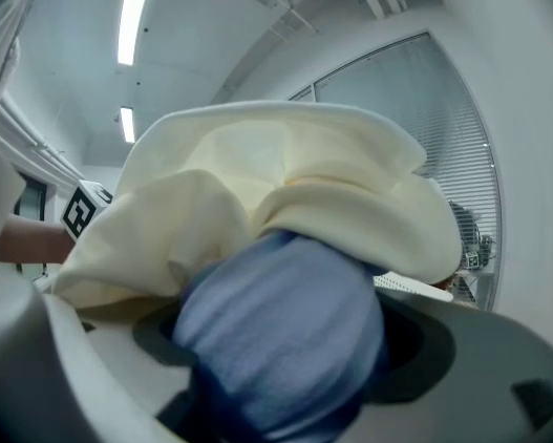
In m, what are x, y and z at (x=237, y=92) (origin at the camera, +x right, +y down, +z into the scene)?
(-0.681, -2.172, 2.168)

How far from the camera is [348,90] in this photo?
2.997 feet

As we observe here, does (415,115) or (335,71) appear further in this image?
(335,71)

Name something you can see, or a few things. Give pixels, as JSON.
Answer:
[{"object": "cream cloth", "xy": [290, 183]}]

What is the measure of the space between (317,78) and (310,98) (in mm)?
210

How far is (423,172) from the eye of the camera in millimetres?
653

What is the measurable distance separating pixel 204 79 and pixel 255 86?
91.2 centimetres

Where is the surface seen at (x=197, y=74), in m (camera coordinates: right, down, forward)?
(-1.230, -2.214, 1.690)

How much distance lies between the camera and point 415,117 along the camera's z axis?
2.062ft

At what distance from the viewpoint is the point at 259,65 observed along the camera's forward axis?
1717 millimetres

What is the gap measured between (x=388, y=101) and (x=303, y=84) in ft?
2.893

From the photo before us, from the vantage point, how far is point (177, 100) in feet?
6.987

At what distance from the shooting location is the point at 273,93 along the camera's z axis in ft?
5.023

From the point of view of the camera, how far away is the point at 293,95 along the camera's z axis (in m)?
1.310

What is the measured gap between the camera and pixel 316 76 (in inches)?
43.36

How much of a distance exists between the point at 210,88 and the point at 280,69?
137.9 cm
